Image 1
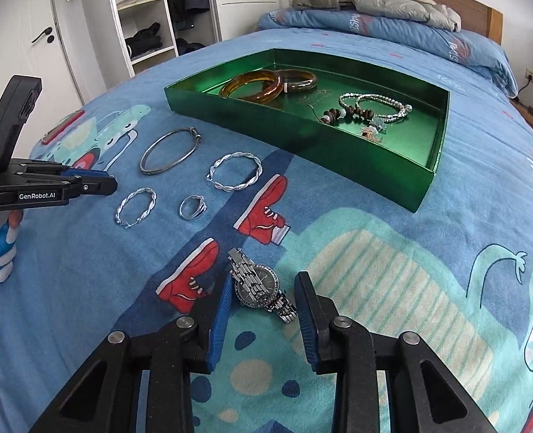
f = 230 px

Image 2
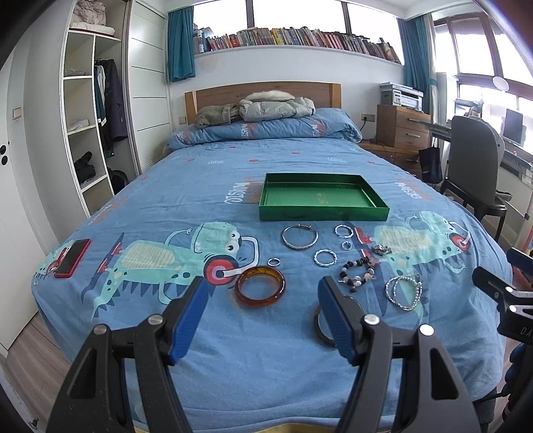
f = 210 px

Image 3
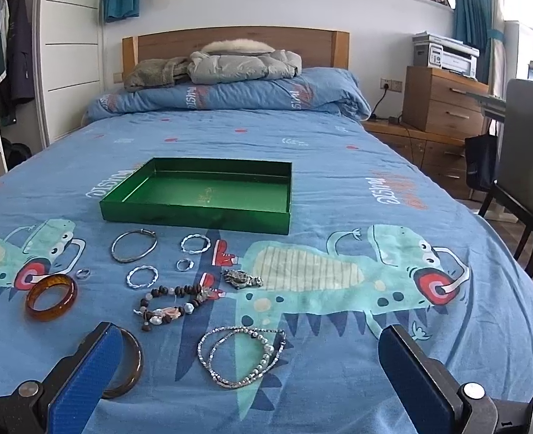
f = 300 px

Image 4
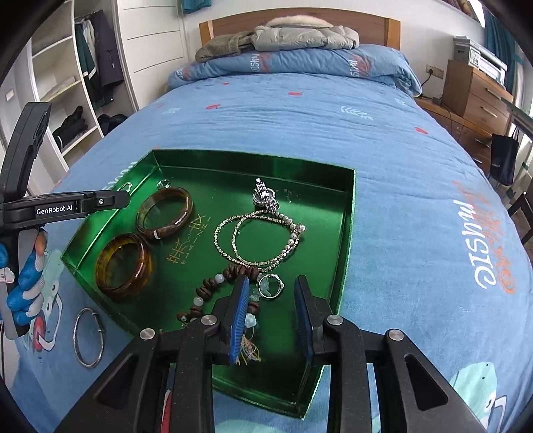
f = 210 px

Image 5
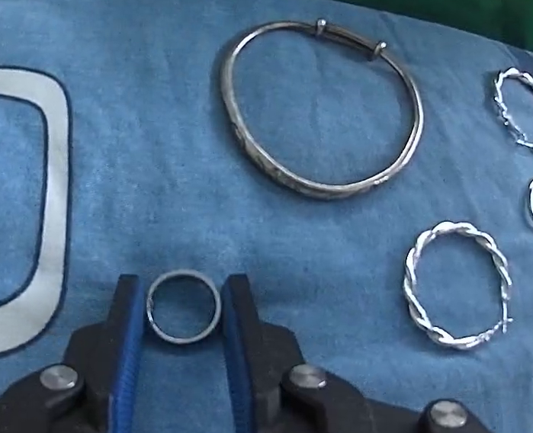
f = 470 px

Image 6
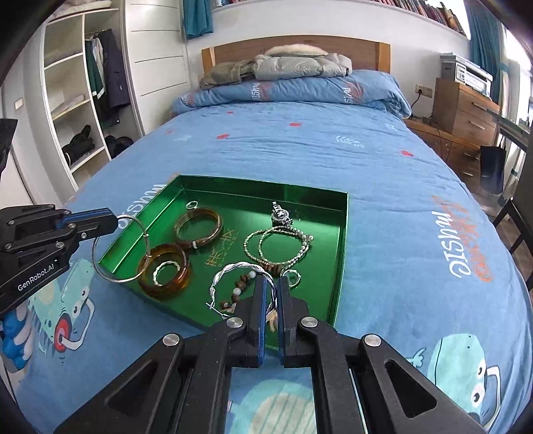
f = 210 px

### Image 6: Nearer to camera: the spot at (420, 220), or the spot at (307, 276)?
the spot at (307, 276)

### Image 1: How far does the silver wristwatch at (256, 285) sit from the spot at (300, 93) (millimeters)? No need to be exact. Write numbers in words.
two hundred thirty-six millimetres

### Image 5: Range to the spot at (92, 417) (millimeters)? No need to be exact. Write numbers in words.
seventy-three millimetres

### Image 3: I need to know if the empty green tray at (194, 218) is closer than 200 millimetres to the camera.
no

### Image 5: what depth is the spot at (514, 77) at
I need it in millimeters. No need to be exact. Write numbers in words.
one hundred eighty millimetres

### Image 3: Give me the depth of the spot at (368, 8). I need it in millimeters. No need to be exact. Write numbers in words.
one thousand six hundred seventy millimetres

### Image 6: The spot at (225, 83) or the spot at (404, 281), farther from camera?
the spot at (225, 83)

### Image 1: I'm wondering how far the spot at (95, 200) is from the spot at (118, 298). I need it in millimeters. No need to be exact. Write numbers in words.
one hundred twenty-two millimetres

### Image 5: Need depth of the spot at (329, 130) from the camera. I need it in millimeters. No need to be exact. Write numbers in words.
one hundred forty-nine millimetres

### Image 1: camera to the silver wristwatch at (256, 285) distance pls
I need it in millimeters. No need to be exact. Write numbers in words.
one hundred thirteen millimetres

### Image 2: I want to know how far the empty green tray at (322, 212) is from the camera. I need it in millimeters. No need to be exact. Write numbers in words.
four hundred twenty-five millimetres

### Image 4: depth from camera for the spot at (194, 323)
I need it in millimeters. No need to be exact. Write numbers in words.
seventy-three millimetres

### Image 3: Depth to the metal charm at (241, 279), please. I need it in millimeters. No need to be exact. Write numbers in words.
three hundred forty millimetres

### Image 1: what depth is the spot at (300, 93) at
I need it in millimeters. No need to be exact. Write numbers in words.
two hundred fifty-three millimetres

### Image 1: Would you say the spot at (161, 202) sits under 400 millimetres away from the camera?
yes

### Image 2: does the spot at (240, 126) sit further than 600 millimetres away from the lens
yes

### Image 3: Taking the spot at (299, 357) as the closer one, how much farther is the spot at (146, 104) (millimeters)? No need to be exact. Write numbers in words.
one thousand two hundred twenty-three millimetres

